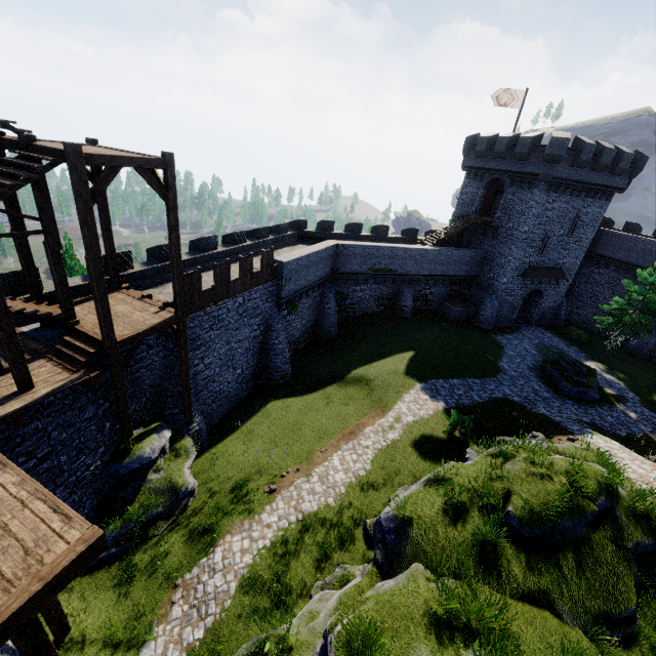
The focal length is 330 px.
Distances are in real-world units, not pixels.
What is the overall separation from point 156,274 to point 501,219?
30624 millimetres

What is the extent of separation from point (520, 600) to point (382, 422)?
446 inches

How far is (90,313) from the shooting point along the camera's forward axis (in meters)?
12.9

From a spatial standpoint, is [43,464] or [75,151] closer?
[75,151]

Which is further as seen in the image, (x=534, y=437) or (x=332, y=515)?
(x=534, y=437)

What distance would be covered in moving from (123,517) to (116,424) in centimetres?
339

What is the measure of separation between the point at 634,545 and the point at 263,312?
19.2 metres

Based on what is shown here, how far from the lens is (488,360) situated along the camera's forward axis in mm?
26750

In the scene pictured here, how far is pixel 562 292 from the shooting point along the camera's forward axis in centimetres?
3562

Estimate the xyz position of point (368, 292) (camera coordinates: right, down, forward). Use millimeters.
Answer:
(3919, -3423, 31750)

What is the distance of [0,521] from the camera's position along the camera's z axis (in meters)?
6.48

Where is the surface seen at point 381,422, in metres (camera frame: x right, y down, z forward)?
(3.08, 5.42, 18.77)

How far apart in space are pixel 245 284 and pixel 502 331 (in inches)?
1044

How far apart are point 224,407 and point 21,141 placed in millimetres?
15824

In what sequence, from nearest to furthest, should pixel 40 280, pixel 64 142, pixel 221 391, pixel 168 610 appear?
pixel 64 142 → pixel 168 610 → pixel 40 280 → pixel 221 391

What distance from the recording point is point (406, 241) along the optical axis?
113 feet

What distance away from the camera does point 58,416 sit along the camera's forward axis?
10.5 meters

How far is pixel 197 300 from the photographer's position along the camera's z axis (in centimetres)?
1580

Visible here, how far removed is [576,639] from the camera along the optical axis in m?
7.02

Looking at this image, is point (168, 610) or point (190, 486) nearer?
point (168, 610)

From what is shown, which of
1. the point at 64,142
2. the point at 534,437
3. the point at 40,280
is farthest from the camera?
the point at 534,437

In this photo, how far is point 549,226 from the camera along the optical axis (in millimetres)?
30469

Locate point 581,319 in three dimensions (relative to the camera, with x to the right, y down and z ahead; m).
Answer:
(29.80, -1.02, 38.53)
